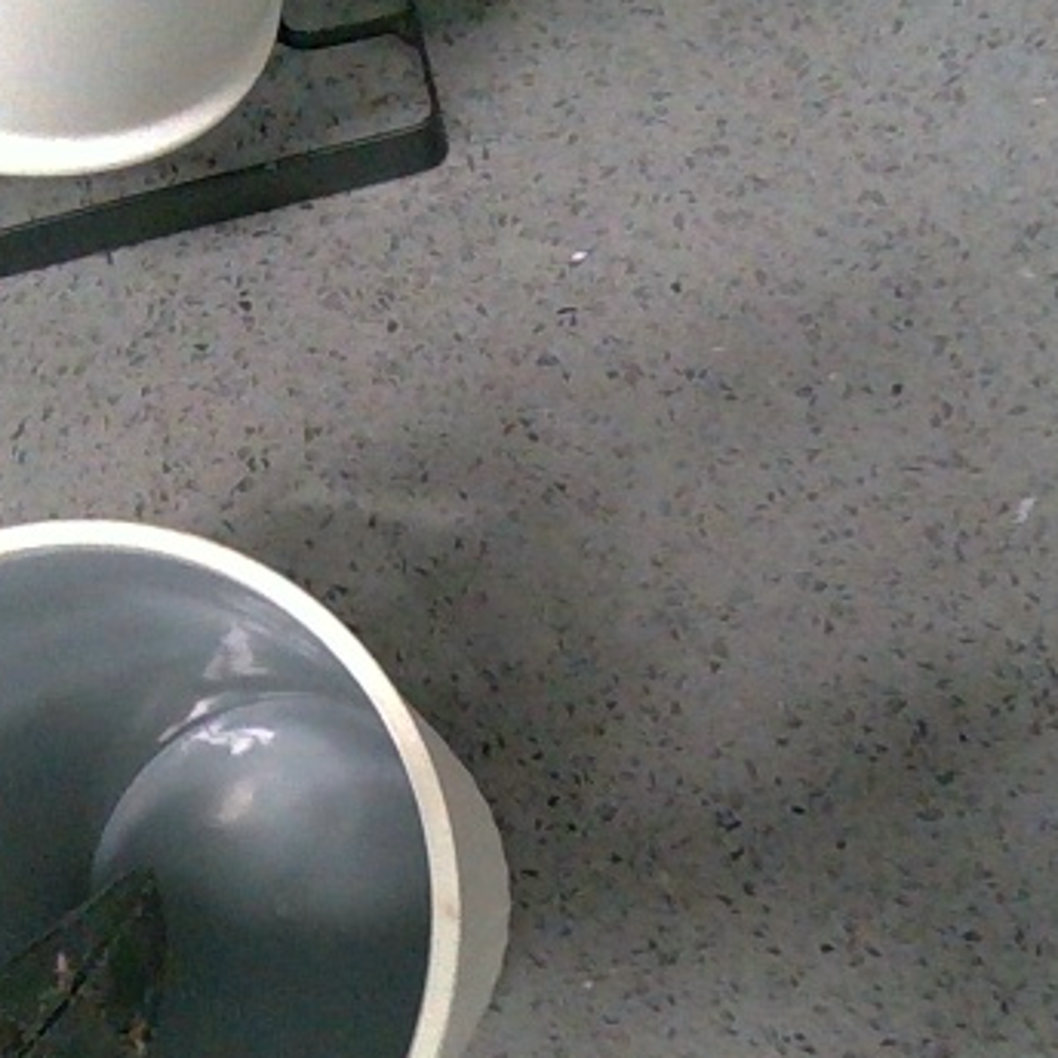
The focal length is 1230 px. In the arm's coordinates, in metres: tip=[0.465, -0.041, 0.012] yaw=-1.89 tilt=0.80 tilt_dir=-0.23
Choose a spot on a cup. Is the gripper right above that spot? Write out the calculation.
Cup: pixel (50, 708)
Where the gripper would land: (649, 935)
Error right in the picture ≈ -0.082 m
Error up in the picture ≈ 0.029 m
Picture right, in the arm's axes = (cos(yaw), sin(yaw)) = (cos(-1.89), sin(-1.89)) = (-0.314, -0.949)
Picture up, in the arm's axes = (-sin(yaw), cos(yaw)) = (0.949, -0.314)
Move = error right * picture right + error up * picture up = -0.082 * (-0.314, -0.949) + 0.029 * (0.949, -0.314) = (0.053, 0.069) m
New position = tip + move = (0.465, -0.041) + (0.053, 0.069) = (0.518, 0.028) m
Length of the move = sqrt(0.053^2 + 0.069^2) = 0.087 m
Lined up (within 0.02 m)? 0.087 >= 0.02, so no
